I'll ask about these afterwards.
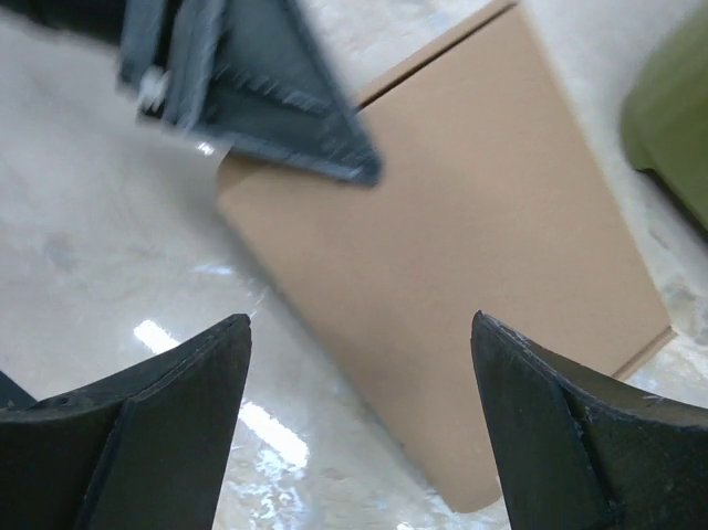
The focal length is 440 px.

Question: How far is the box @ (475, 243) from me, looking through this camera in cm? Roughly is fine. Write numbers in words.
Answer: twenty-one centimetres

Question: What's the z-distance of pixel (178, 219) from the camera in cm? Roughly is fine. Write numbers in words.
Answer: twenty-seven centimetres

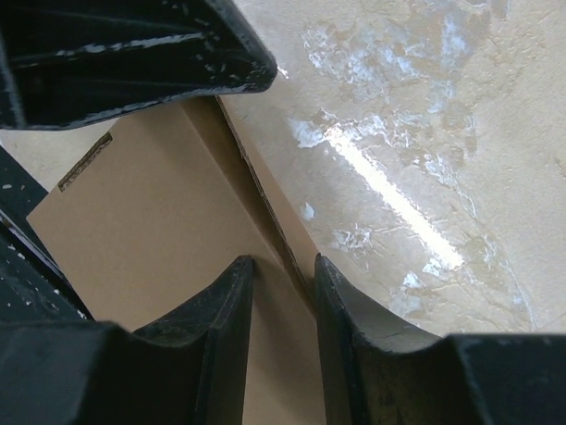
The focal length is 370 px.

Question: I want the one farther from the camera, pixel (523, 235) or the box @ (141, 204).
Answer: pixel (523, 235)

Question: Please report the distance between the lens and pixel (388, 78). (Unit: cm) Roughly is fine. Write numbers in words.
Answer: twenty-two centimetres

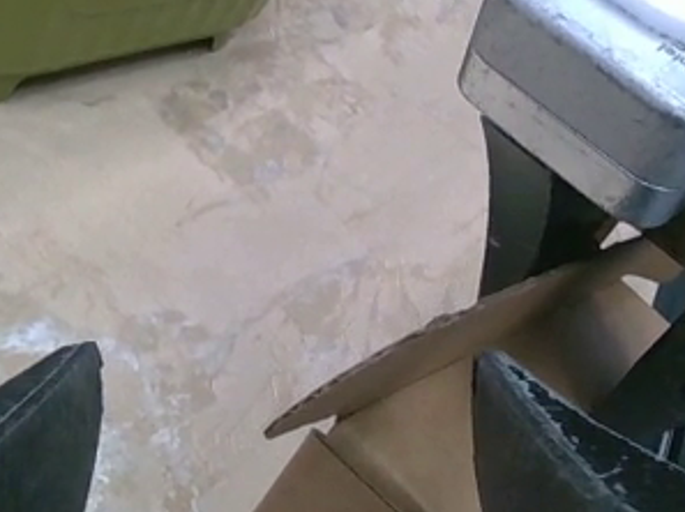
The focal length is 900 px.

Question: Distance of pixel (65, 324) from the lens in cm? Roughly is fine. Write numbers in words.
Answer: thirty-seven centimetres

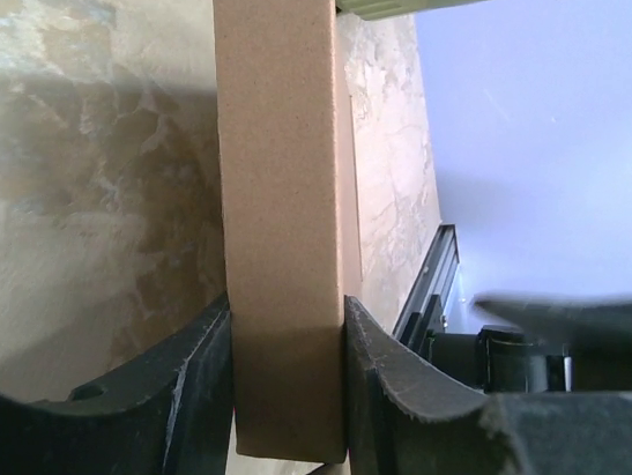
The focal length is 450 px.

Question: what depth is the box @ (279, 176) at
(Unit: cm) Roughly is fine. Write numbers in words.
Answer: twelve centimetres

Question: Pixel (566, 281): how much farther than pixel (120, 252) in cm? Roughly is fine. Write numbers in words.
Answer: fifty-six centimetres

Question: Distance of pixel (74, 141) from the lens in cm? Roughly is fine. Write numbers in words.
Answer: sixteen centimetres

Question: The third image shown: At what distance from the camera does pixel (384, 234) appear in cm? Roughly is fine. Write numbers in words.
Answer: forty-nine centimetres

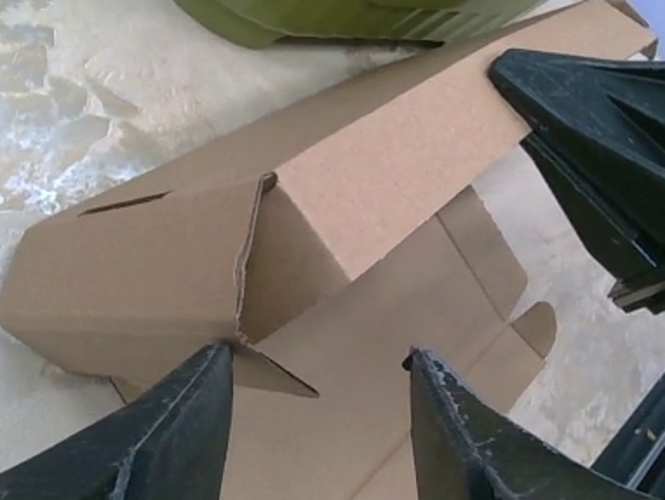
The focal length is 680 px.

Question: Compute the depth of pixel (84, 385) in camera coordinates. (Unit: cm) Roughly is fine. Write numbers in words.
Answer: twenty-four centimetres

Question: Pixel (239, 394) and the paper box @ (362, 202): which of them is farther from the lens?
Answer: pixel (239, 394)

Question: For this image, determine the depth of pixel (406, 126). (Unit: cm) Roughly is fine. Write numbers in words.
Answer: seventeen centimetres

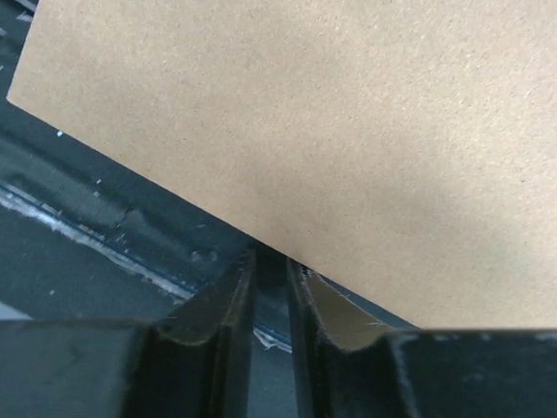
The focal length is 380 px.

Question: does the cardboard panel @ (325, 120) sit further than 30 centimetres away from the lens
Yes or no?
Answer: no

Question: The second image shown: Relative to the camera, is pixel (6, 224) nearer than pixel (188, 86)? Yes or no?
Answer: no

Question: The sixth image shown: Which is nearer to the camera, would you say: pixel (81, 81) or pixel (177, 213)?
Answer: pixel (81, 81)

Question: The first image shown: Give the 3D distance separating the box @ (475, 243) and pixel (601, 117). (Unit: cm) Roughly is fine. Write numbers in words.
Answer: seventeen centimetres

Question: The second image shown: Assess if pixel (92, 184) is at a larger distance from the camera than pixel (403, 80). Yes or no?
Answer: no

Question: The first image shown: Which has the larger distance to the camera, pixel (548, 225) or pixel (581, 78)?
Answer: pixel (581, 78)

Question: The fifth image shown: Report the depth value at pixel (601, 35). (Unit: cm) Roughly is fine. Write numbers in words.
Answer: twenty-five centimetres

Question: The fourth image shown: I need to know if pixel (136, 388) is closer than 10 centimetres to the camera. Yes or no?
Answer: yes

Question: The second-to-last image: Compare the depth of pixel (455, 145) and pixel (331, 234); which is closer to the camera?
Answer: pixel (331, 234)

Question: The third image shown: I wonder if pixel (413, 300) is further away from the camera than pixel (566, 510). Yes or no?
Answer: yes

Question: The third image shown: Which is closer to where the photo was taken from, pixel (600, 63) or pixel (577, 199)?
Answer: pixel (600, 63)

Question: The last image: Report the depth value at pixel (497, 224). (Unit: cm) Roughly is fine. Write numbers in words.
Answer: thirteen centimetres

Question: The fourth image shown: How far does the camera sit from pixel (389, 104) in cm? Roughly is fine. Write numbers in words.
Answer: fifty centimetres

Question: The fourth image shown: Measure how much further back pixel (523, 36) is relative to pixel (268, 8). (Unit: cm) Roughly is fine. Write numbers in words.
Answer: fifty centimetres

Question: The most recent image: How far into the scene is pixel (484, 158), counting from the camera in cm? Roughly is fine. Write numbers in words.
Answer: twelve centimetres

